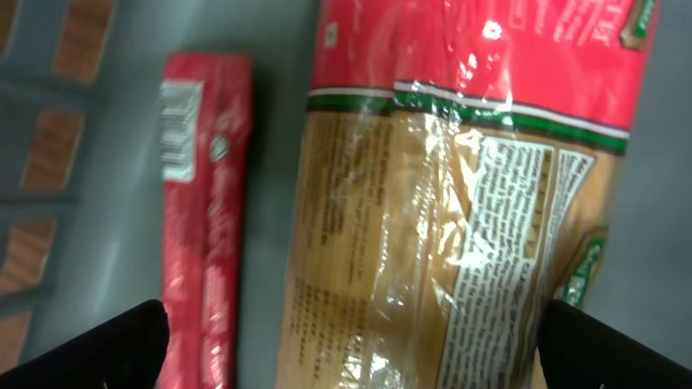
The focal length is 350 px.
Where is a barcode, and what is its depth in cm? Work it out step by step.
Pixel: (181, 93)
Edges: (181, 82), (181, 180)
Size in the image = 180 - 82 = 98 px
True size ≈ 3.1 cm
Distance = focal length · true size / size in the image = 350 · 3.1 / 98 = 11.1 cm
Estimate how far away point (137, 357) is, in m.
0.09
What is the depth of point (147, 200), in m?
0.12
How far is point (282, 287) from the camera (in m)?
0.12
